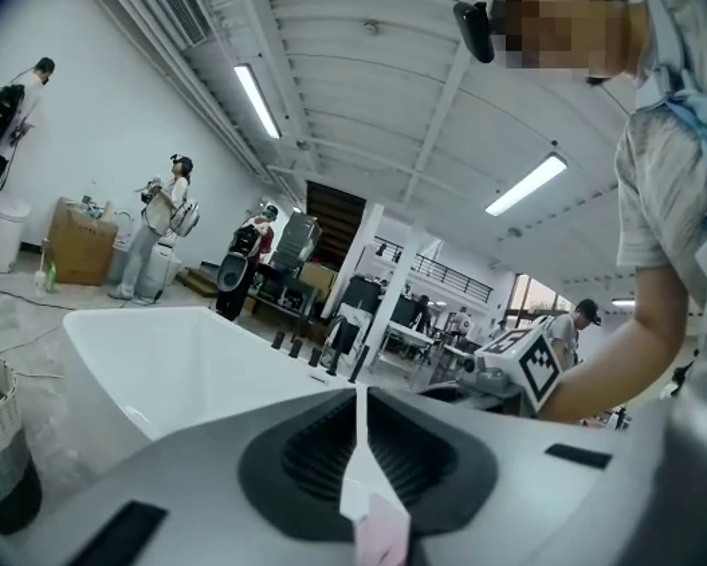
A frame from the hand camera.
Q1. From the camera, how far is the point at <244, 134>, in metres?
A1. 3.060 metres

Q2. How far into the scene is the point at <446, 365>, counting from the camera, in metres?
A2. 3.270 metres

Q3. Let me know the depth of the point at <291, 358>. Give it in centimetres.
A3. 90.2 centimetres

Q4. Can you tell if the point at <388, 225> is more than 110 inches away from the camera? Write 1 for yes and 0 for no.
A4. 1

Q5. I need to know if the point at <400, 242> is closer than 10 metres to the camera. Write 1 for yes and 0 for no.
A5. 1

